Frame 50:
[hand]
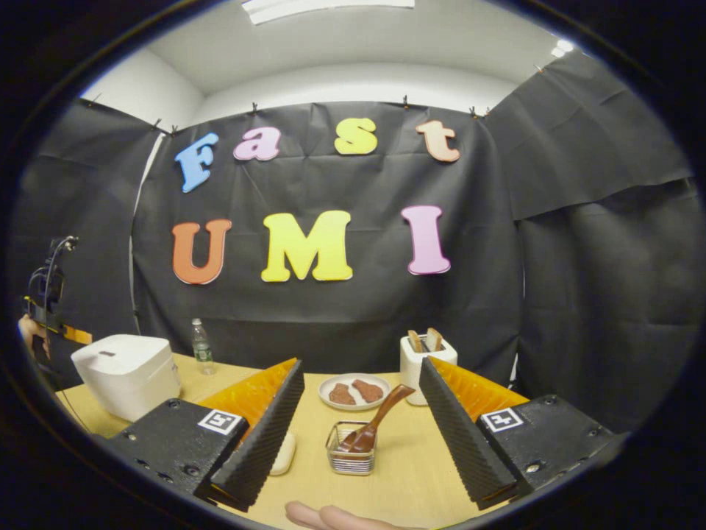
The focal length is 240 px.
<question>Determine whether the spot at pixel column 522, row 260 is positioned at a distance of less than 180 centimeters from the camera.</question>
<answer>yes</answer>
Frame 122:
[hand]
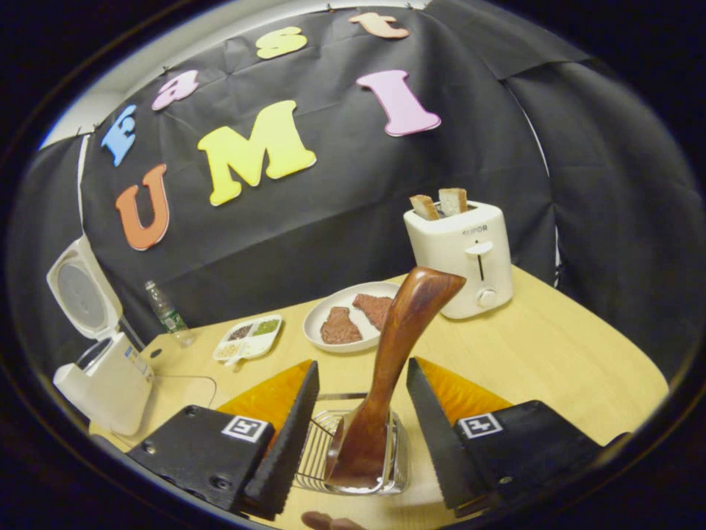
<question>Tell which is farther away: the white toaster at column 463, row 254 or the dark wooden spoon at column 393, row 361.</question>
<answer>the white toaster</answer>
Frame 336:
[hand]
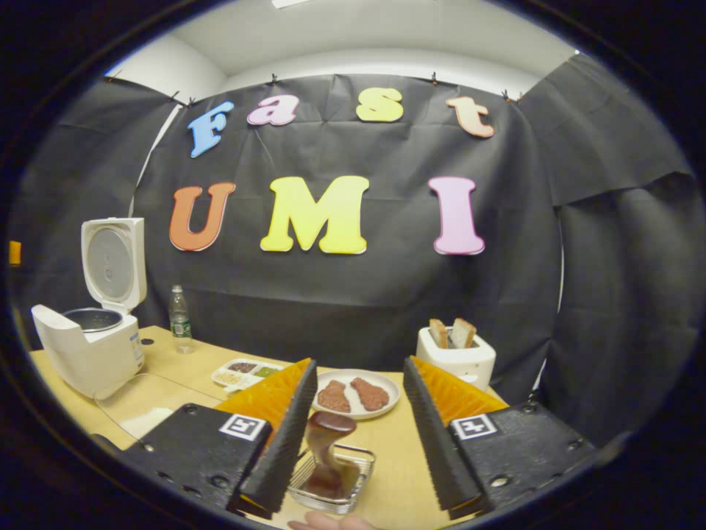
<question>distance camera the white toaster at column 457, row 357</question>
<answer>roughly 32.5 centimeters</answer>
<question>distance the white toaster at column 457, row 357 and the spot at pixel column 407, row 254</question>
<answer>roughly 42.6 centimeters</answer>
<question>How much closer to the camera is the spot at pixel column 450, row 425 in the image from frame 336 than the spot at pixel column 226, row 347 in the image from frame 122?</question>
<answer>38.0 centimeters</answer>
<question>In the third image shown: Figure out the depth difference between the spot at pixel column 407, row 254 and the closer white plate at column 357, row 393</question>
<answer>roughly 25.6 centimeters</answer>
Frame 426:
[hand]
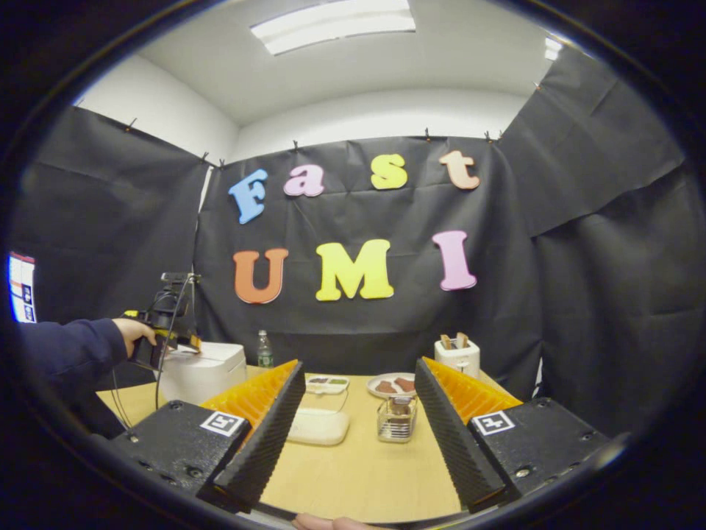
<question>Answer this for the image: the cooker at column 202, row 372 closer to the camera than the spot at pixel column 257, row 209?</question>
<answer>yes</answer>
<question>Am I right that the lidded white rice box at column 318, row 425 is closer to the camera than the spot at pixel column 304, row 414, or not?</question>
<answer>yes</answer>
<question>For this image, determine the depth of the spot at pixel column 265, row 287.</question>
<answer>roughly 111.0 centimeters</answer>
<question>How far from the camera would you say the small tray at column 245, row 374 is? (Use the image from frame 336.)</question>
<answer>roughly 47.9 centimeters</answer>
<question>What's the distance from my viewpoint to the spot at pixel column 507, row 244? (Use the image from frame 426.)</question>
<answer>roughly 96.0 centimeters</answer>
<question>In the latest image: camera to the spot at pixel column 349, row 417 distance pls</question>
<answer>roughly 51.1 centimeters</answer>
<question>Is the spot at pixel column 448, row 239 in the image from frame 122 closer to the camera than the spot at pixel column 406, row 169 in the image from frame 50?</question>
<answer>yes</answer>
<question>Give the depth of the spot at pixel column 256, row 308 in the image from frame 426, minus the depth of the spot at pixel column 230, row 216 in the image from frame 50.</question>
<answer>18.9 centimeters</answer>
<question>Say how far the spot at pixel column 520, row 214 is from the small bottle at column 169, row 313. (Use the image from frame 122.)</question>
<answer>roughly 109.7 centimeters</answer>
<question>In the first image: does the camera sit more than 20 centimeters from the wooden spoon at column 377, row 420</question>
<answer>yes</answer>
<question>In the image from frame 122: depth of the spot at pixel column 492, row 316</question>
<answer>roughly 30.1 centimeters</answer>
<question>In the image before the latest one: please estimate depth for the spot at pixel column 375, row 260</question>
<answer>roughly 70.9 centimeters</answer>
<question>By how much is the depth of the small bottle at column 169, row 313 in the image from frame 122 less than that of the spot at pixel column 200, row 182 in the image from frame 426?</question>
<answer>64.0 centimeters</answer>
